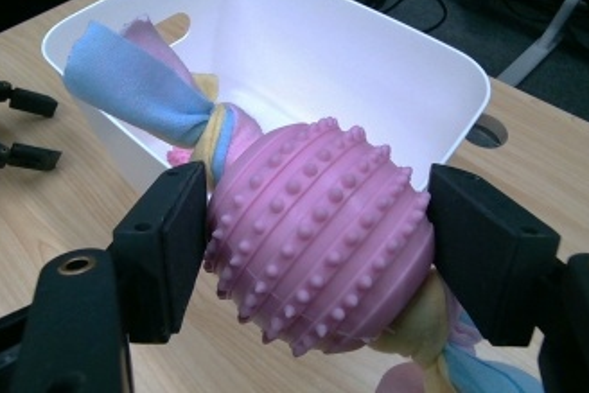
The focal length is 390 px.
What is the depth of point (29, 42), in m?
0.494
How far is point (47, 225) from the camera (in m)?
0.343
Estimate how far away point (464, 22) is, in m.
1.622
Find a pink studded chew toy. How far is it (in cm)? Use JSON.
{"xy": [318, 257], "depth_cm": 8.2}
